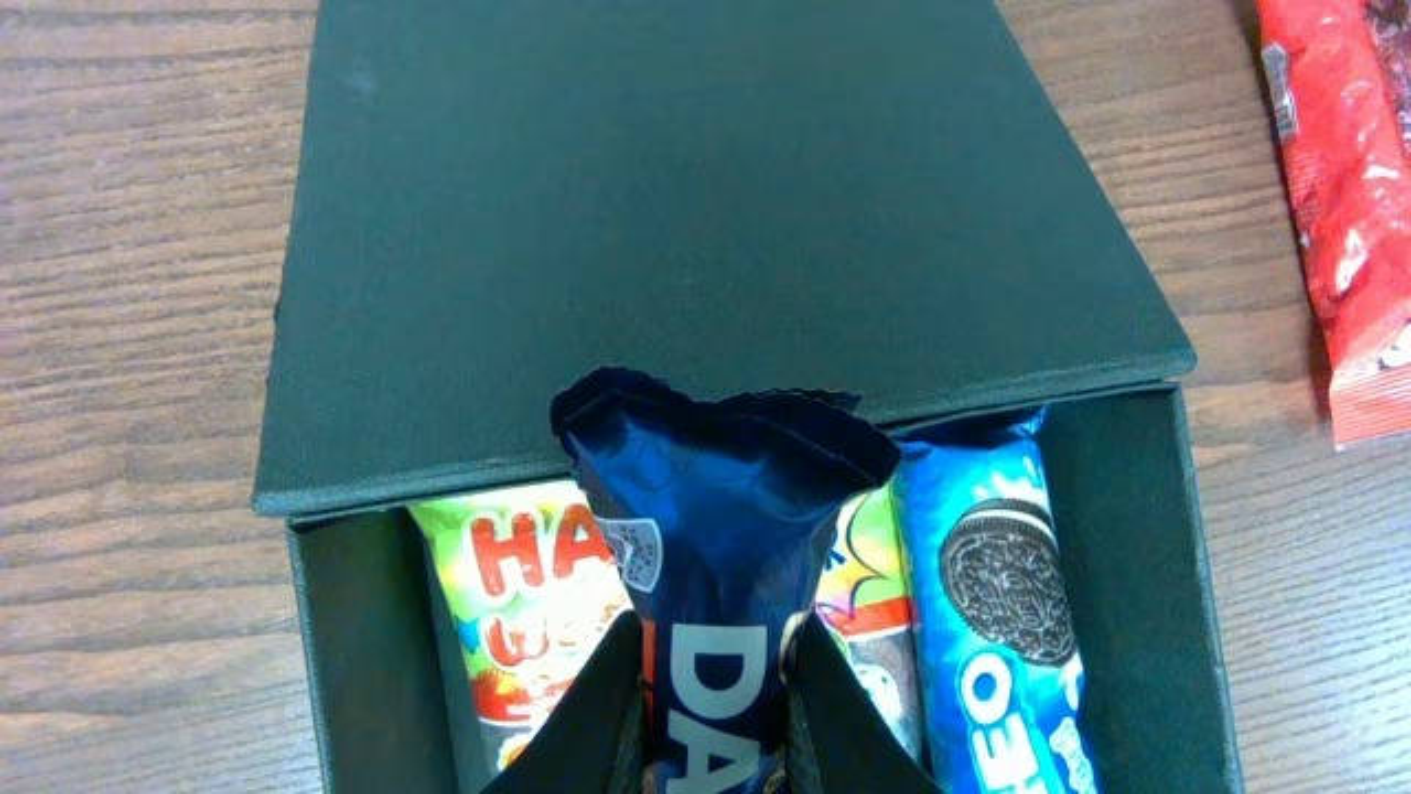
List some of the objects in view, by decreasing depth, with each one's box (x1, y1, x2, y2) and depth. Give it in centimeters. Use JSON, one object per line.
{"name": "red candy packet", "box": [1257, 0, 1411, 448], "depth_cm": 22.1}
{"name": "green candy packet", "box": [816, 483, 924, 763], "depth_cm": 21.4}
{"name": "green candy packet", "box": [410, 481, 631, 772], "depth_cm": 19.3}
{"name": "blue candy packet", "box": [893, 412, 1098, 794], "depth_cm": 18.6}
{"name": "dark green box", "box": [256, 0, 1241, 792], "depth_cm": 17.6}
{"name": "blue candy packet", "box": [551, 368, 900, 794], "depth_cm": 7.6}

